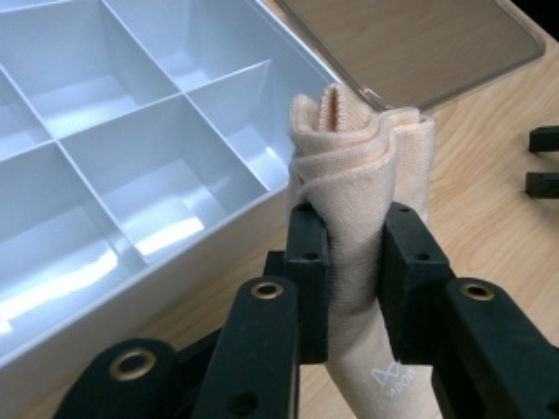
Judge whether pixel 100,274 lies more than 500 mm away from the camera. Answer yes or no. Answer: No.
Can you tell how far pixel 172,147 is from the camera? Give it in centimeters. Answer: 22.3 cm.
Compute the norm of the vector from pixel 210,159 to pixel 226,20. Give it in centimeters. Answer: 9.4 cm.
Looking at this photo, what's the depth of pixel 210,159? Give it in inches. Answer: 8.2 in.
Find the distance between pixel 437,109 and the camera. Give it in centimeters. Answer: 32.9 cm.
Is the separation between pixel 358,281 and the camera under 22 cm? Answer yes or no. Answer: Yes.
